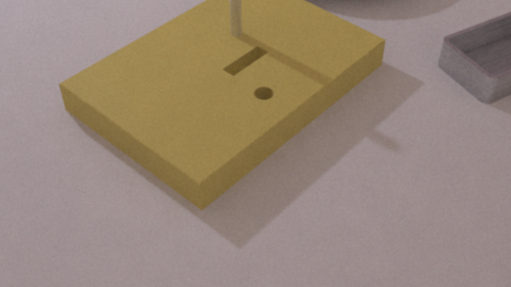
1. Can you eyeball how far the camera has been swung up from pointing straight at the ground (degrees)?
45°
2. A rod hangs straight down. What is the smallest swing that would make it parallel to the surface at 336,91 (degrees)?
0°
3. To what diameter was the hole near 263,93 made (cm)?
1.0 cm
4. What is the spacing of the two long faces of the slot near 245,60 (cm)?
0.8 cm
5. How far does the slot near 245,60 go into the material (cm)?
0.8 cm
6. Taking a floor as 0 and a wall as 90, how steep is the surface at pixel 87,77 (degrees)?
0°
